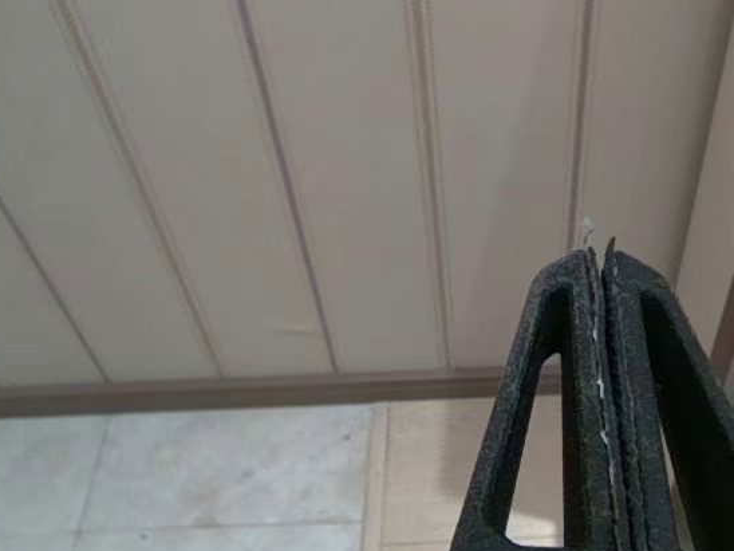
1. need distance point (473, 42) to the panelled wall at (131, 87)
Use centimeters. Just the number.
27.5
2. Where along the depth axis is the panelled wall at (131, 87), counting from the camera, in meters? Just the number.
0.740
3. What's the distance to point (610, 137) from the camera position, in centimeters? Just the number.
72.1
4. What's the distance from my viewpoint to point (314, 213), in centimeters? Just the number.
82.6
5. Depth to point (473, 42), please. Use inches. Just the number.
26.4
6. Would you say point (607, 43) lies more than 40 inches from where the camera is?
No
